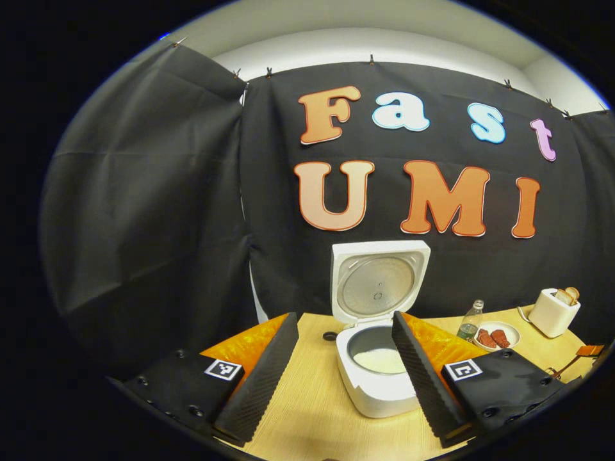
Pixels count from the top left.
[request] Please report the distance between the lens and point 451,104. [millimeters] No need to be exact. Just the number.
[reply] 538
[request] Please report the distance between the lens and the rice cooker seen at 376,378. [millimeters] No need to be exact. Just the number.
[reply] 277
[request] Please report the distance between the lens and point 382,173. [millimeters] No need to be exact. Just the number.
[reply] 688
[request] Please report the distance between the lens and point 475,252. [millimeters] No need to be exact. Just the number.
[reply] 600
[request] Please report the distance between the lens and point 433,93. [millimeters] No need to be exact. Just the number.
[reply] 560
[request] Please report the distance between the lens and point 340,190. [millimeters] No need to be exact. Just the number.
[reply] 755
